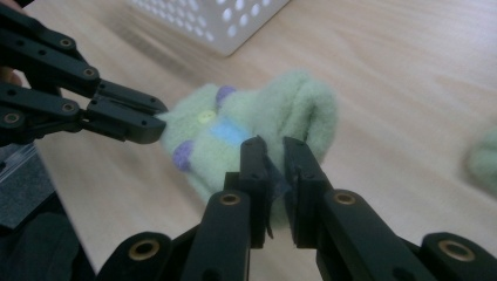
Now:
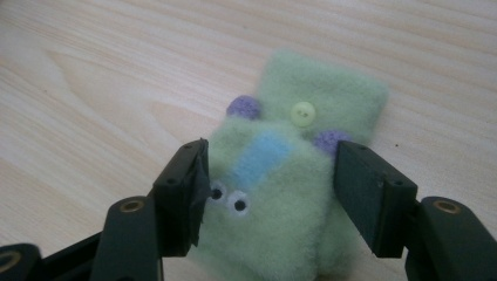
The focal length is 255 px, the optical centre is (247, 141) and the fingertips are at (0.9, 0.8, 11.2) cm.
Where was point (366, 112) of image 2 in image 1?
out of view
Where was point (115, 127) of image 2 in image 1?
[402, 86]
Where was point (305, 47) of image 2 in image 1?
out of view
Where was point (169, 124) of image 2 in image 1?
[459, 90]
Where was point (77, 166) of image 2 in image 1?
[367, 107]
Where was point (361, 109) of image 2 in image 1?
out of view
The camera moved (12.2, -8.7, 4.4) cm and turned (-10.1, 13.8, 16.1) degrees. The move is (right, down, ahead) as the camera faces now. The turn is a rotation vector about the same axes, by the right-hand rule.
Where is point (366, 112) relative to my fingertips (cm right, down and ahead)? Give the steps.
Same point in image 1: out of view, so can't triangulate
Estimated depth: about 12.2 cm
Right of the camera = (x - centre x) * depth / focal length = (366 - 247) * 12.2 / 255 = 5.7 cm
Down from the camera = (y - centre y) * depth / focal length = (112 - 141) * 12.2 / 255 = -1.4 cm
Offset = (right, down, depth) - fingertips = (5.7, -1.4, 12.2) - (0.9, 0.8, 11.2) = (4.8, -2.2, 1.0) cm
Would closing now pinch that exact spot? no
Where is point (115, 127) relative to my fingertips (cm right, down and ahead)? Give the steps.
Same point in image 1: (402, 86)
Lens distortion: small
Corrected for the turn = (402, 86) rotated by (10.1, -13.8, -16.1) degrees = (309, 13)
Disparity in x = 309 - 115 = 194 px
Pixels from centre = 309 - 247 = 62 px
Depth = (focal length * move right - pixels from centre * move ahead) / disparity = (255 * 12.2 - 62 * 4.4) / 194 = (3111 - 272.8) / 194 = 2838.2 / 194 = 14.6 cm
Right of the camera = (x - centre x) * depth / focal length = (115 - 247) * 14.6 / 255 = -7.6 cm
Down from the camera = (y - centre y) * depth / focal length = (127 - 141) * 14.6 / 255 = -0.8 cm
Offset = (right, down, depth) - fingertips = (-7.6, -0.8, 14.6) - (0.9, 0.8, 11.2) = (-8.5, -1.6, 3.4) cm
Would closing now pinch that exact spot? no
